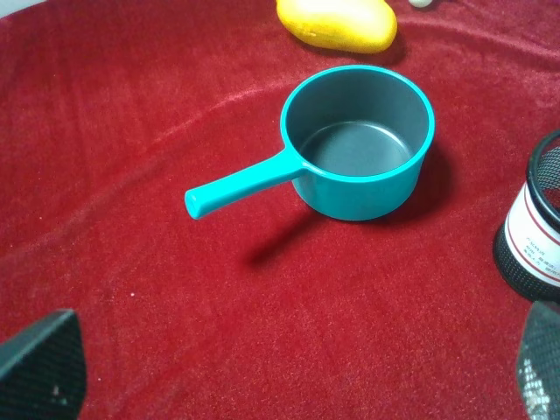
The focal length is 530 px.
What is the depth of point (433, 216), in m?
0.420
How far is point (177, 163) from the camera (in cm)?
46.0
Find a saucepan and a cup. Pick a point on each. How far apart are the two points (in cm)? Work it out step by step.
Saucepan: pixel (359, 144), depth ≈ 45.4 cm
Cup: pixel (534, 237), depth ≈ 33.9 cm
Gap in the image plane ≈ 11.7 cm
Depth gap = 45.4 - 33.9 = 11.5 cm
Straight-line distance = √(gap in the image plane² + depth gap²) = √(11.7² + 11.5²) = 16.4 cm
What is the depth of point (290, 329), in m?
0.379
